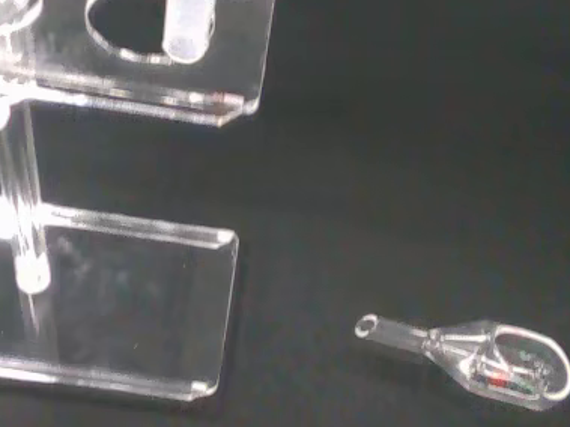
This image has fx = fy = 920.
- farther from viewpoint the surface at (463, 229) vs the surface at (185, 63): surface at (463, 229)
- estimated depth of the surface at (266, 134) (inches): 21.8
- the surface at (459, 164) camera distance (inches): 22.0
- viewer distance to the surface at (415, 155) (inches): 22.0
